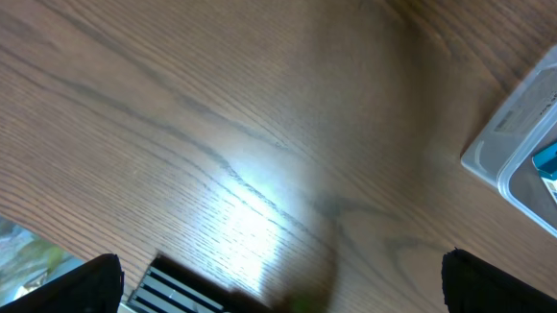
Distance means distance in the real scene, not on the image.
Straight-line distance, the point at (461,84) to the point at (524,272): 0.248m.
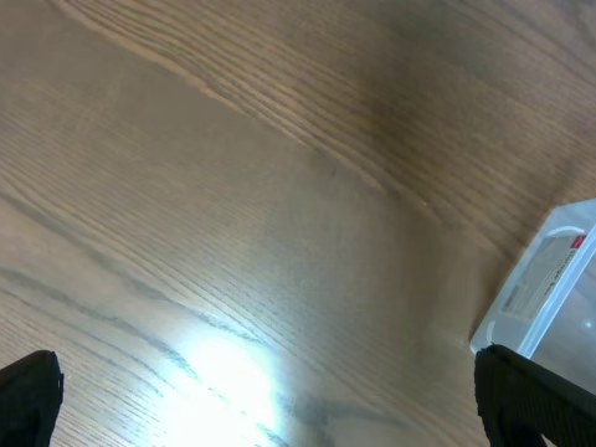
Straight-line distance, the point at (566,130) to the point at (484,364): 0.391m.
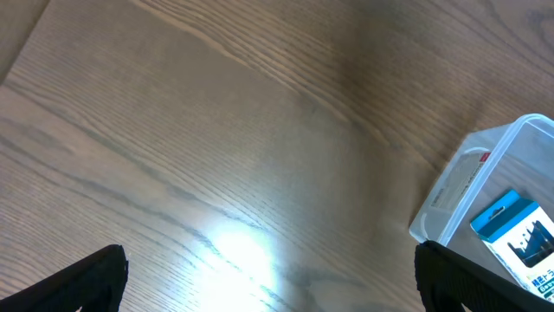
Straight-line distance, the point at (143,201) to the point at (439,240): 0.365m.
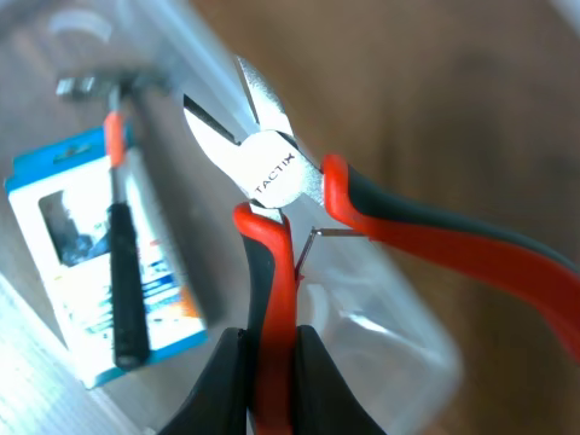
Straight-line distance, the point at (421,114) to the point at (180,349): 0.225m.
